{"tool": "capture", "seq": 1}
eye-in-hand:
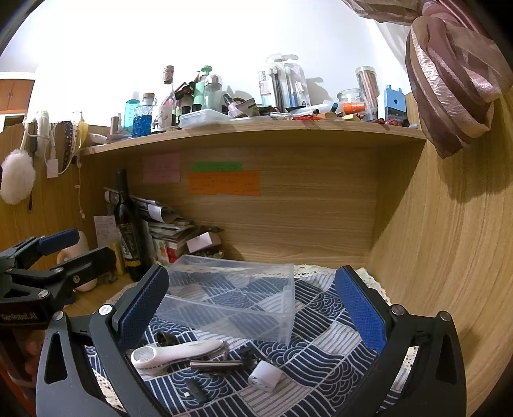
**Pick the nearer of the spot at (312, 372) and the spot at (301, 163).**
the spot at (312, 372)

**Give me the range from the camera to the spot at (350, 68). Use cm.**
39 centimeters

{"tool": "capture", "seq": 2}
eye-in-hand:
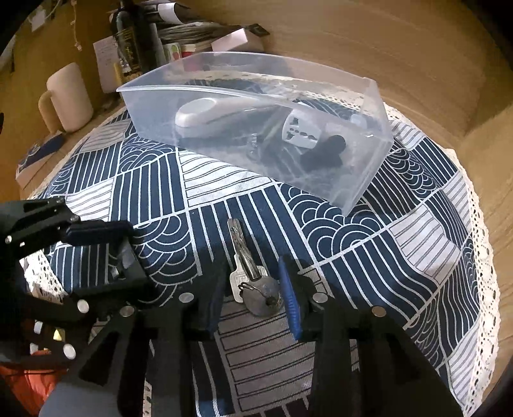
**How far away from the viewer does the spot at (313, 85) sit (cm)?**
22 centimeters

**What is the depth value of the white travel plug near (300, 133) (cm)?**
11 centimeters

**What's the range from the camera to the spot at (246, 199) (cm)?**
15 centimeters

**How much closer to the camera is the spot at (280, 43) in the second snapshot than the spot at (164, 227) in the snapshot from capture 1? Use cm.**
21 centimeters

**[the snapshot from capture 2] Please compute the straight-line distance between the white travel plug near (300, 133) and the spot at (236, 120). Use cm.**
5 centimeters

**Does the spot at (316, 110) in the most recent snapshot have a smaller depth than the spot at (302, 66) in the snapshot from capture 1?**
yes

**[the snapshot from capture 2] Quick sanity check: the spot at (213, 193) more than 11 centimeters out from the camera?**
yes

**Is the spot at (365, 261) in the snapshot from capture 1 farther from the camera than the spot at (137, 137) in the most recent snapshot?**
yes

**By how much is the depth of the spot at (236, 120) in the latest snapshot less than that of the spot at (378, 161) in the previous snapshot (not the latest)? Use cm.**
29 centimeters

